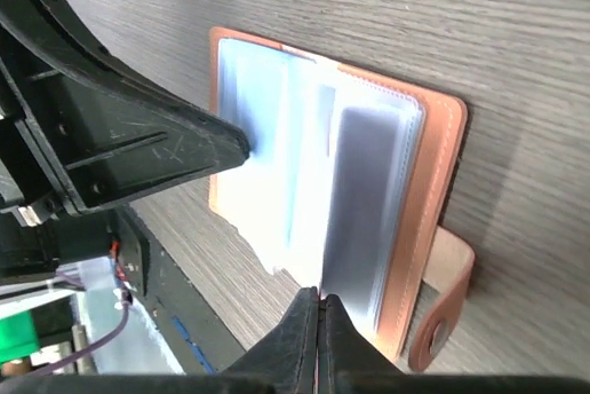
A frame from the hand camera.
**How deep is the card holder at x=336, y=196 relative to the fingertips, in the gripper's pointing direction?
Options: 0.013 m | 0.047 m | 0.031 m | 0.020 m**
0.047 m

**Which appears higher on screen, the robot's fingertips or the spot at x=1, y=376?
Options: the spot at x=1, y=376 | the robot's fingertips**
the robot's fingertips

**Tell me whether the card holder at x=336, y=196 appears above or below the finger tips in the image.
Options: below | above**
above

